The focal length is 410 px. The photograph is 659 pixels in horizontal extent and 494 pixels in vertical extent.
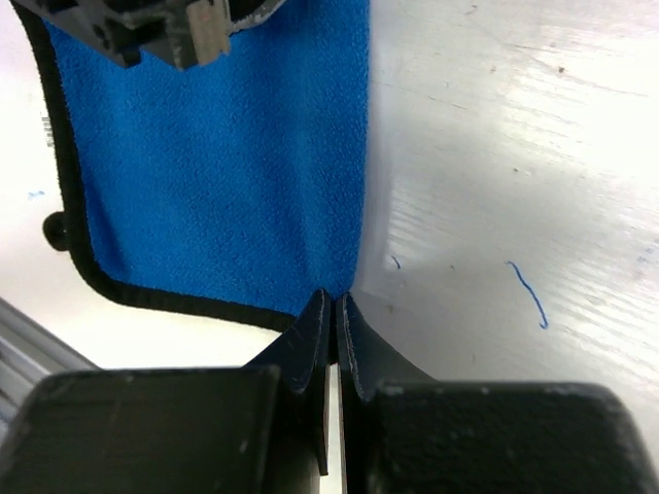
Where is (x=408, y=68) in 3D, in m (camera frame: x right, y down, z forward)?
(0.023, -0.061, 0.132)

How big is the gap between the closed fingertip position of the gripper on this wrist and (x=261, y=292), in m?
0.032

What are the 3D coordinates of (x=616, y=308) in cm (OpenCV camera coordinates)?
(8.3, 1.6, 11.9)

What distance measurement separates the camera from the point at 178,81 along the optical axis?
151mm

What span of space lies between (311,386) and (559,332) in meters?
0.095

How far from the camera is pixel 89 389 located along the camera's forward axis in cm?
3.3

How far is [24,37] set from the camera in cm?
21.1

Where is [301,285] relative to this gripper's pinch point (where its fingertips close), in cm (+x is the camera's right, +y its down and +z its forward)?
(-1.2, -0.6, 0.4)

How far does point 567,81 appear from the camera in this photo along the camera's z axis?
115 mm

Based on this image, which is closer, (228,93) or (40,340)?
(228,93)

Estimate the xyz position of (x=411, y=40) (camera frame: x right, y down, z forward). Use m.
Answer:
(0.024, -0.069, 0.131)

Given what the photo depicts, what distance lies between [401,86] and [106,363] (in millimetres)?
216

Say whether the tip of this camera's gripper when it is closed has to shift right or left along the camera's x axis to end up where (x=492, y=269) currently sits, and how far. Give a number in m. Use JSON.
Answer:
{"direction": "right", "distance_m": 0.052}

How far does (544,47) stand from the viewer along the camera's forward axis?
0.379 feet

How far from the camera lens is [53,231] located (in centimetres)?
22.4

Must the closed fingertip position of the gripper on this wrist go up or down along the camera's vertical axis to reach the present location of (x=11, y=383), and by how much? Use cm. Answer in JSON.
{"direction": "down", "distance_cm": 7.2}

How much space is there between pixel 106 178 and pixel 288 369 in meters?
0.151

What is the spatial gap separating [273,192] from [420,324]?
7.2 centimetres

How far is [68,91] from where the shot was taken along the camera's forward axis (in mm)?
173

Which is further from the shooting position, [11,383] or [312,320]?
[11,383]

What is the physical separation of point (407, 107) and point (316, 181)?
0.128ft

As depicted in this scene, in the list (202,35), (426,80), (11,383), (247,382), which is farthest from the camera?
(11,383)

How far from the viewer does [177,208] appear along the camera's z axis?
0.169 m

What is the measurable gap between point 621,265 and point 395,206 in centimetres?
7.0

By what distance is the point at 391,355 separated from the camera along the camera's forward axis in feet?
0.291

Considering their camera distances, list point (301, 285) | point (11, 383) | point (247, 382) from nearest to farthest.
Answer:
point (247, 382) < point (301, 285) < point (11, 383)

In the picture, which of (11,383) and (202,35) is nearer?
(202,35)
